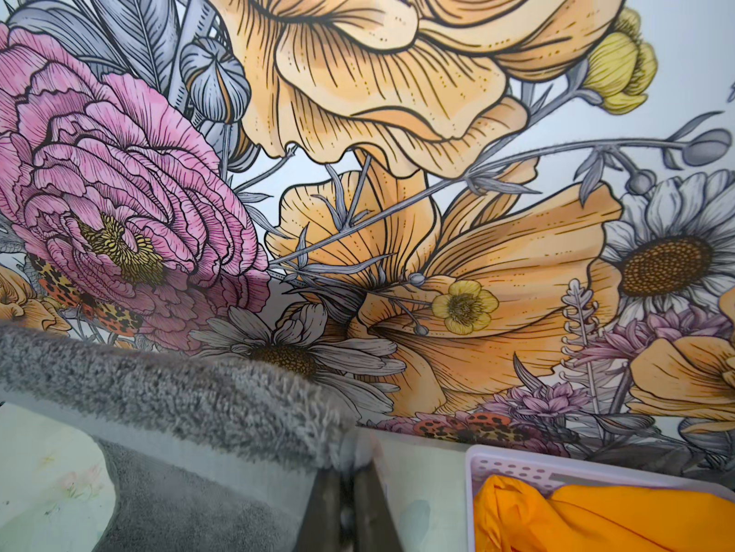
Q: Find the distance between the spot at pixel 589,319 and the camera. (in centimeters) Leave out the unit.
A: 28.7
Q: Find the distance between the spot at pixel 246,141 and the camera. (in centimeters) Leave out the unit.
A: 24.2
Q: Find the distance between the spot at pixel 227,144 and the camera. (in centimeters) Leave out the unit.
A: 24.6
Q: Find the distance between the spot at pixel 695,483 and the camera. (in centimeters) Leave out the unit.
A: 32.4
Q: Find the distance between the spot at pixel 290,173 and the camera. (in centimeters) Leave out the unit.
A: 25.1
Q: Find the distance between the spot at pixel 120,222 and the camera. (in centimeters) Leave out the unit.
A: 31.4
